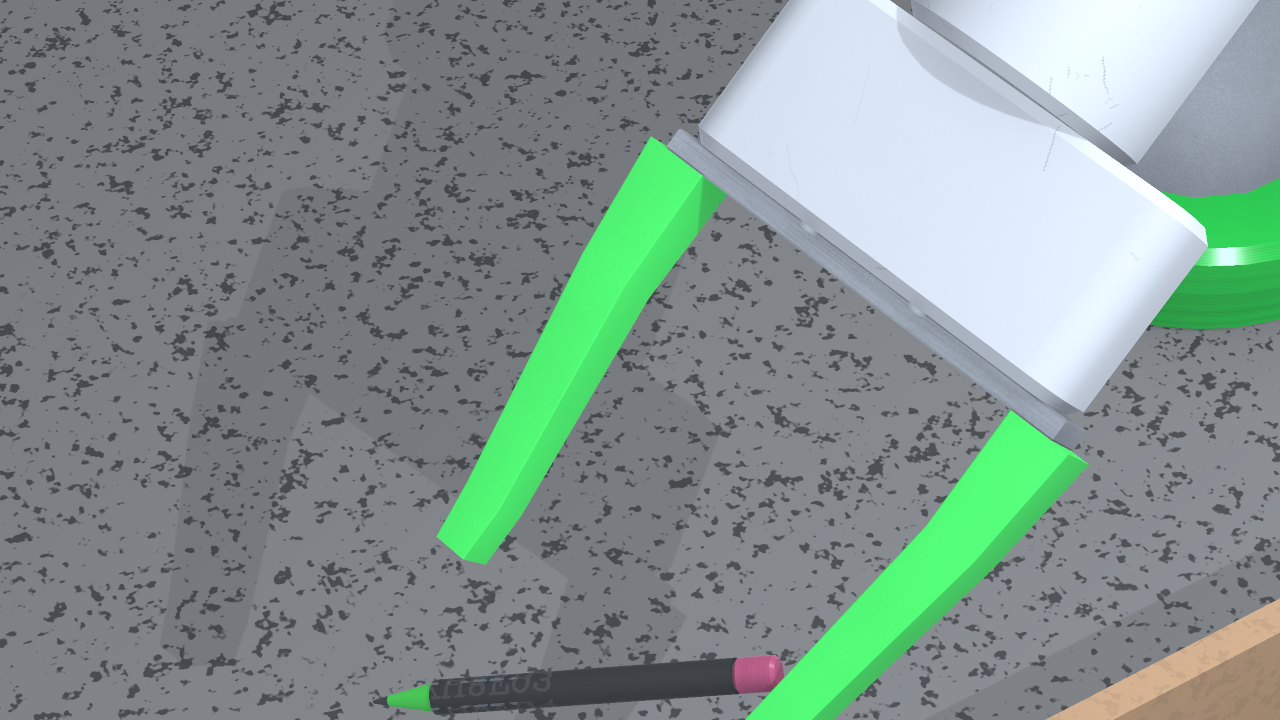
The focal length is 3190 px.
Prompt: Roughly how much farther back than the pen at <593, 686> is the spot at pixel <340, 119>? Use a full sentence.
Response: Behind the pen at <593, 686>, at a greater camera distance, sits the spot at pixel <340, 119>, by 351 millimeters.

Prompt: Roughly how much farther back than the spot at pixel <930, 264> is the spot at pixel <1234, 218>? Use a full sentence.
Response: Behind the spot at pixel <930, 264>, at a greater camera distance, sits the spot at pixel <1234, 218>, by 286 millimeters.

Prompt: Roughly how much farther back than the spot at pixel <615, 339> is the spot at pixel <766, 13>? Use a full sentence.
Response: Behind the spot at pixel <615, 339>, at a greater camera distance, sits the spot at pixel <766, 13>, by 376 millimeters.

